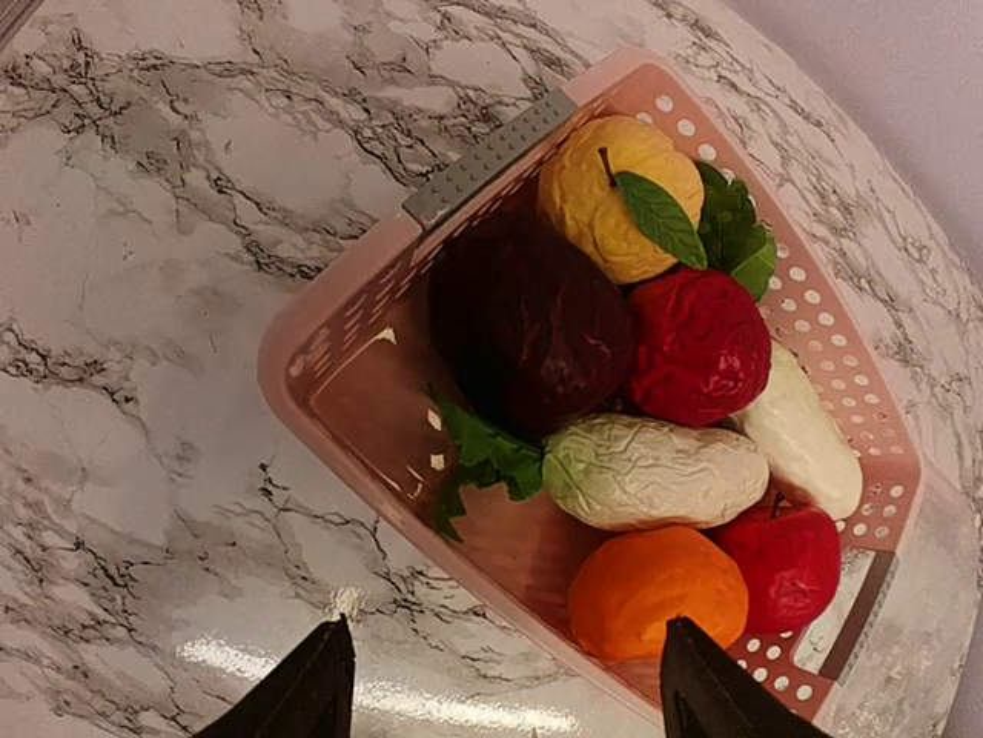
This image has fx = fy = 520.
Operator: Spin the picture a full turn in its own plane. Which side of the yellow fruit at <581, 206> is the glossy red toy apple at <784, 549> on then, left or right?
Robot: right
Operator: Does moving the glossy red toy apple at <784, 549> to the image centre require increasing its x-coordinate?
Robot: no
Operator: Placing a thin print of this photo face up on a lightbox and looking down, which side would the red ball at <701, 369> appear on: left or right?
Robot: right
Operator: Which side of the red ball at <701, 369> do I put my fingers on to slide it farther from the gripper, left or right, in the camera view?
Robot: left
